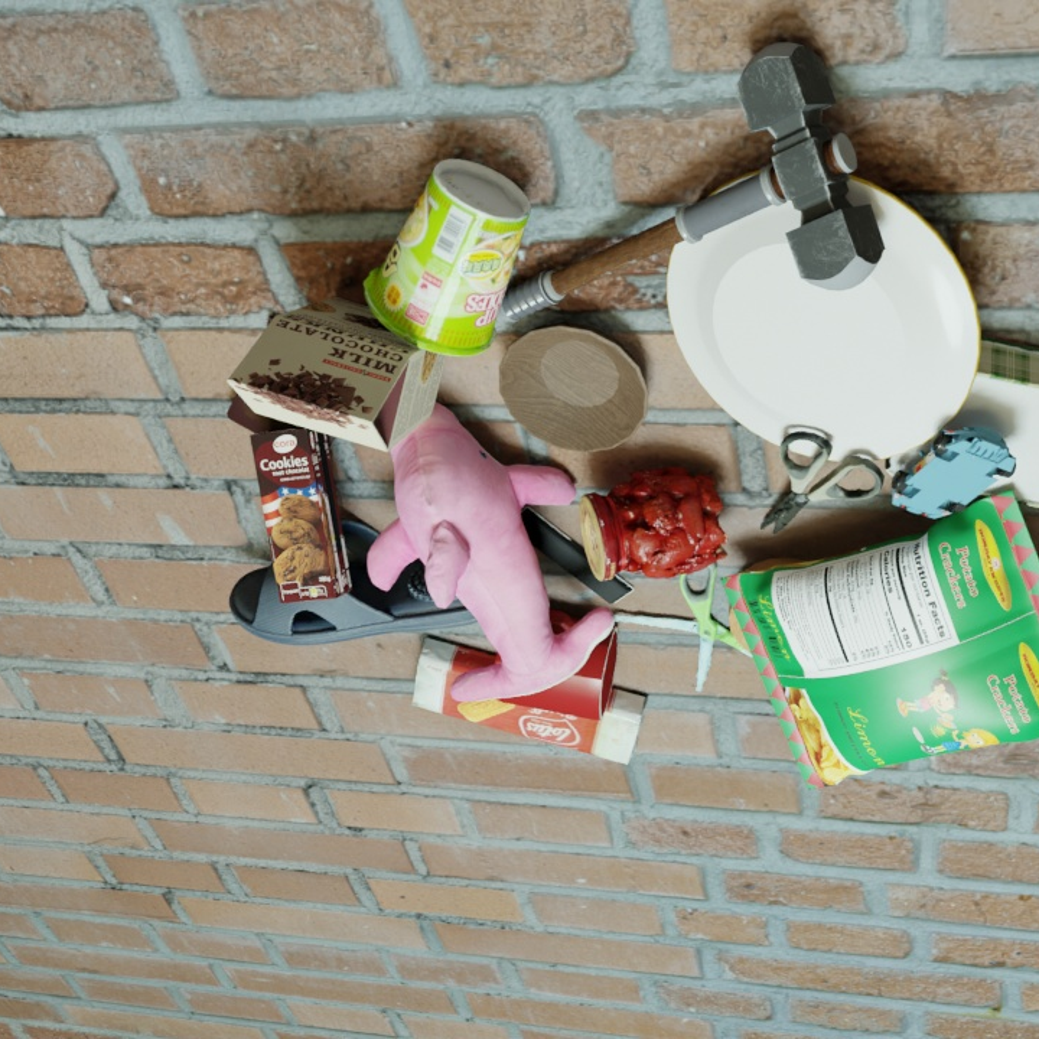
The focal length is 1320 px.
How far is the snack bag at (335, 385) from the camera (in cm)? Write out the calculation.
Edges: (244, 356), (433, 410)
Real size ≈ 13.8 cm
Size in pixels = sqrt((433 - 244)^2 + (410 - 356)^2) = 197 px
Depth = focal length * real size / size in pixels = 1320 * 13.8 / 197 = 92.5 cm
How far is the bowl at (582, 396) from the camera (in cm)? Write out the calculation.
Edges: (499, 391), (647, 391)
Real size ≈ 11.3 cm
Size in pixels = 647 - 499 = 148 px
Depth = focal length * real size / size in pixels = 1320 * 11.3 / 148 = 100.8 cm
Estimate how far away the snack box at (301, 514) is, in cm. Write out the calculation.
Edges: (285, 428), (314, 600)
Real size ≈ 14.4 cm
Size in pixels = sqrt((314 - 285)^2 + (600 - 428)^2) = 174 px
Depth = focal length * real size / size in pixels = 1320 * 14.4 / 174 = 109.2 cm
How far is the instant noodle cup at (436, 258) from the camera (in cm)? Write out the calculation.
Edges: (509, 179), (410, 342)
Real size ≈ 13.3 cm
Size in pixels = sqrt((509 - 410)^2 + (342 - 179)^2) = 191 px
Depth = focal length * real size / size in pixels = 1320 * 13.3 / 191 = 91.9 cm
